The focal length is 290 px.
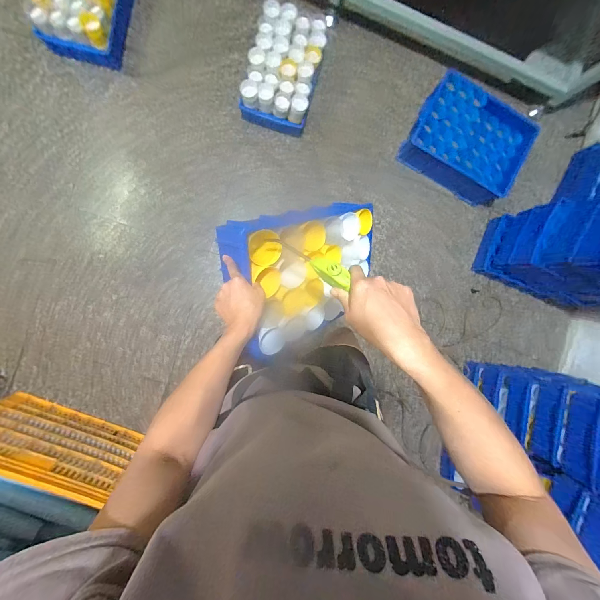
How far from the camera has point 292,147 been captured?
1276mm

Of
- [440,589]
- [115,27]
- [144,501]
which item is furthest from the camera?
[115,27]

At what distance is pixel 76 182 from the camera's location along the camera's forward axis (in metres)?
1.168

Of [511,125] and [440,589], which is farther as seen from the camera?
[511,125]

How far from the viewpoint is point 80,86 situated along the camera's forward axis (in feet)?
3.963

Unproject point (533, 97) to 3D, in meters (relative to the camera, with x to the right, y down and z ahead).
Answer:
(1.099, -0.958, 1.379)

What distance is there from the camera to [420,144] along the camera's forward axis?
1199 millimetres

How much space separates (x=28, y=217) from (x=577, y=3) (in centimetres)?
244.4

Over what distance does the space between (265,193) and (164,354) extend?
2.706 ft

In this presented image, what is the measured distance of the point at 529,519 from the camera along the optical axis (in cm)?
27.9

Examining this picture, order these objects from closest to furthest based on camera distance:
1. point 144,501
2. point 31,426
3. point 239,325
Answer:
point 144,501, point 239,325, point 31,426

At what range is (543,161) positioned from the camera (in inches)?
55.36

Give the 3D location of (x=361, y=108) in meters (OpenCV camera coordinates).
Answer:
(0.277, -0.878, 1.314)

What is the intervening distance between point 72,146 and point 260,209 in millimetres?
822

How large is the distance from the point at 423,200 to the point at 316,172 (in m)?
0.502

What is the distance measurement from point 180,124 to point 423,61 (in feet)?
3.810

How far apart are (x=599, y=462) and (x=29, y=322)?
1.983 metres

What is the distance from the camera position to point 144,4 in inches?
49.40

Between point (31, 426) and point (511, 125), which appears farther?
point (511, 125)

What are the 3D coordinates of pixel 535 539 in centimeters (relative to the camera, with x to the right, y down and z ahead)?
(20.5, 20.8, 26.6)

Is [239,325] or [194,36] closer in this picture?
[239,325]

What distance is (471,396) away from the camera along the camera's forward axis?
1.064ft

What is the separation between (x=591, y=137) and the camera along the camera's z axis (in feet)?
4.538
